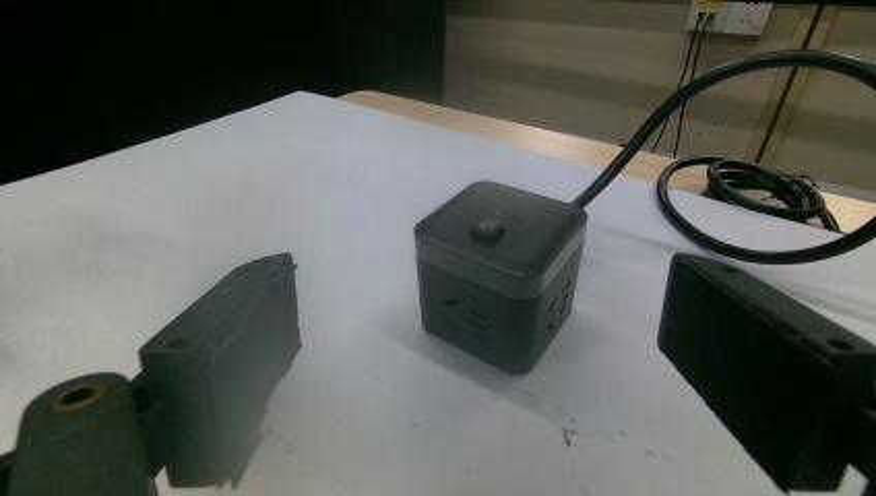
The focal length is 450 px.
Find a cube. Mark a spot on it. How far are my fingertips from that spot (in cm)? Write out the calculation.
Where the fingertips would meet: at (472, 273), depth ≈ 11.2 cm
Cube: at (501, 273), depth ≈ 16.8 cm
Ahead = object depth - fingertip depth = 16.8 - 11.2 = 5.6 cm
Right of the fingertips ≈ 1.5 cm
Down from the fingertips ≈ 0.3 cm
Total distance = √(ahead² + right² + down²) = √(5.6² + 1.5² + 0.3²) = 5.8 cm
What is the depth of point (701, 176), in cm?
37.9
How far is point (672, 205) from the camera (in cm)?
29.3
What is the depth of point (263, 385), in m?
0.068
